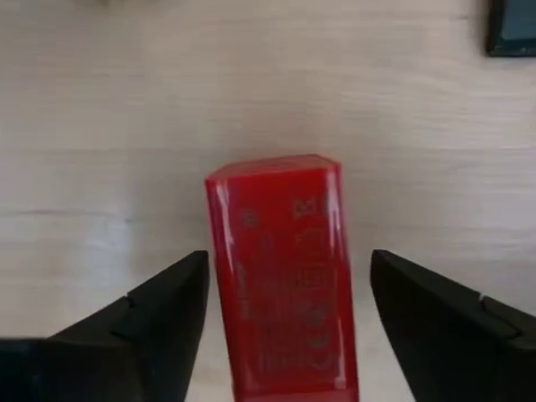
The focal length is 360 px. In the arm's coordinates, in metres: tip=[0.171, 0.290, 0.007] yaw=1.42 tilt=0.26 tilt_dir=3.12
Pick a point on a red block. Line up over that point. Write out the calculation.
Red block: pixel (283, 274)
Spot straight below the gripper: (288, 265)
Offset right in the image ≈ -0.003 m
Offset up in the image ≈ 0.010 m (measured parallel to the ground, though from here the point appears below the landing spot)
Image right, in the arm's axes = (cos(yaw), sin(yaw)) = (cos(1.42), sin(1.42)) = (0.150, 0.989)
Image up, in the arm's axes = (-sin(yaw), cos(yaw)) = (-0.989, 0.150)
Move = offset right × image right + offset up × image up = -0.003 × (0.150, 0.989) + 0.010 × (-0.989, 0.150) = (-0.010, -0.001) m
Target = tip + move = (0.171, 0.290) + (-0.010, -0.001) = (0.161, 0.289) m
Distance to move = √((-0.010)² + (-0.001)²) = 0.010 m
Lined up before moving (within 0.02 m)? 0.010 < 0.02, so yes
